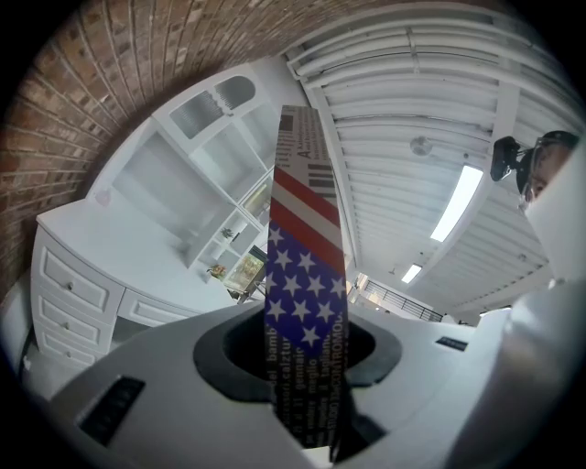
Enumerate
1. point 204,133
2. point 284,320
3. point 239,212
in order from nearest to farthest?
point 284,320 < point 204,133 < point 239,212

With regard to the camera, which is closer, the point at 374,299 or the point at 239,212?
the point at 239,212

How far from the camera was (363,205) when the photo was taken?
8.137ft

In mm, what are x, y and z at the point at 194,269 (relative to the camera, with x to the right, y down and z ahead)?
(-655, 238, 783)

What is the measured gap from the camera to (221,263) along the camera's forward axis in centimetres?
102.1

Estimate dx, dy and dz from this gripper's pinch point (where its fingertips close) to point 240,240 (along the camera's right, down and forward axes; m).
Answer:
(-0.424, -0.002, 0.924)

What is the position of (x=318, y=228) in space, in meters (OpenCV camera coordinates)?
(0.015, -0.003, 0.085)

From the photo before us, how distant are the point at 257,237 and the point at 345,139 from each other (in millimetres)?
1720

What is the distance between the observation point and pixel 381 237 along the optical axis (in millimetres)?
2890

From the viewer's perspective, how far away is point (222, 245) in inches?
33.45

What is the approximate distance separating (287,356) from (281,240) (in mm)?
69

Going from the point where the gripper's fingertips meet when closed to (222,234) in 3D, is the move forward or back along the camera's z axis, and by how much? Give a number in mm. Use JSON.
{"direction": "forward", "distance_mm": 740}

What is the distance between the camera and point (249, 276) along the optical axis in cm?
169.8

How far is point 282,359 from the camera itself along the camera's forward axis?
6.2cm

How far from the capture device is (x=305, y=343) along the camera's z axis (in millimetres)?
66

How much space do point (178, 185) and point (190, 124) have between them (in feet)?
1.342

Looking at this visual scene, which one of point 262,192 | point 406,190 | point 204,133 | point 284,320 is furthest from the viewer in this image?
point 406,190

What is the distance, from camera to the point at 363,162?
172.2 centimetres

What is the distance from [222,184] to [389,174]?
203.7 cm

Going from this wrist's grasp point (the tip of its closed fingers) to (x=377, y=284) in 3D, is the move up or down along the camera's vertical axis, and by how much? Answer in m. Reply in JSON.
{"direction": "down", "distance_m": 2.003}

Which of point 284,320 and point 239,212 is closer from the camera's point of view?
point 284,320

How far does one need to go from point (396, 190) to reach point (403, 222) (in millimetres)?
736

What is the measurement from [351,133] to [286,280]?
2.047 metres

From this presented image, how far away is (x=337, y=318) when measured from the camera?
0.071m

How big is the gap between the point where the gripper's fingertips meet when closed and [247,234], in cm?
99.1

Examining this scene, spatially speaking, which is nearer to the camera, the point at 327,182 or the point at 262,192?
the point at 327,182

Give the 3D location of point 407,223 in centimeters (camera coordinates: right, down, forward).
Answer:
(203.1, -19.2, 204.9)
